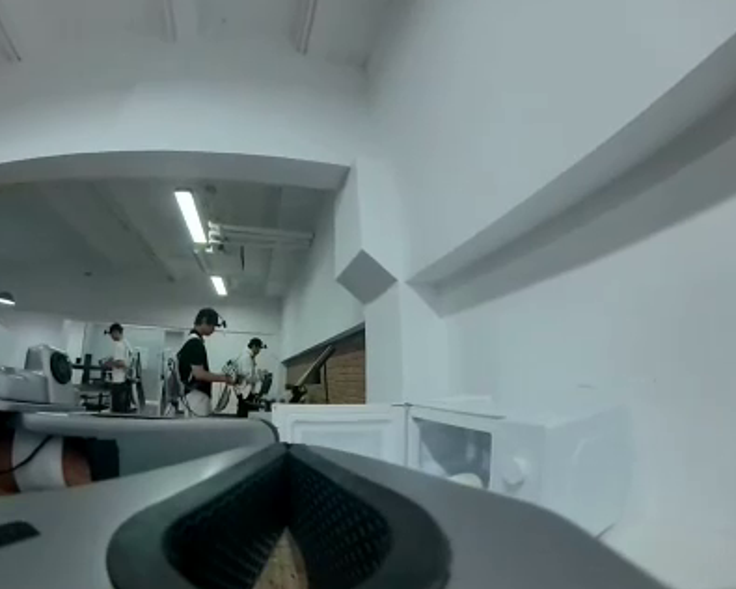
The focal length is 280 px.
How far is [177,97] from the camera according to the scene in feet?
3.970

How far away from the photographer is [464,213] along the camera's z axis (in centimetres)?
89.3

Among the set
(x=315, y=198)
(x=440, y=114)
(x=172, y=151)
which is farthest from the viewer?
(x=315, y=198)

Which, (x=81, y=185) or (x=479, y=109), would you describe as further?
(x=81, y=185)

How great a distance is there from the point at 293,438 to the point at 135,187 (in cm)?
390.8

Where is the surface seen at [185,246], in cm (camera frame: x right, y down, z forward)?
(-316.6, -89.3, 422.1)

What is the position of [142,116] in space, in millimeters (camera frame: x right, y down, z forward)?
(-1183, -1042, 1093)

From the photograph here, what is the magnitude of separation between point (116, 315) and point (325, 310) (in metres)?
4.621

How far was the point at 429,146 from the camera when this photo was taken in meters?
1.085

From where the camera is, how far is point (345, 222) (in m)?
1.469

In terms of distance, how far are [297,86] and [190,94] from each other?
2.167 ft

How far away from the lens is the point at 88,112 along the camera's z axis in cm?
96.9

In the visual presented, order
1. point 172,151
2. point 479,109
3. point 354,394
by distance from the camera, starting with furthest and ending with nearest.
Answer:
point 354,394
point 172,151
point 479,109

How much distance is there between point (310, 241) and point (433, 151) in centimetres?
287.5

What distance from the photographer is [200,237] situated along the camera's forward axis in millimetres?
3366

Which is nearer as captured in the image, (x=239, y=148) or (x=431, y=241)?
(x=431, y=241)

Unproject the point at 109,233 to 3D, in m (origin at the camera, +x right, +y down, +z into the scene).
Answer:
(-4.364, -1.145, 3.480)

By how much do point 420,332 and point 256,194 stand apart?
2.947m

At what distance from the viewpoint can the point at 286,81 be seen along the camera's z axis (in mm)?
1519

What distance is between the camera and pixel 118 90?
3.553ft

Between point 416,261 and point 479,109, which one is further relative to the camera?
point 416,261

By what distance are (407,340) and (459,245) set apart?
0.439 m

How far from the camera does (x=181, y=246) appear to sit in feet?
13.788
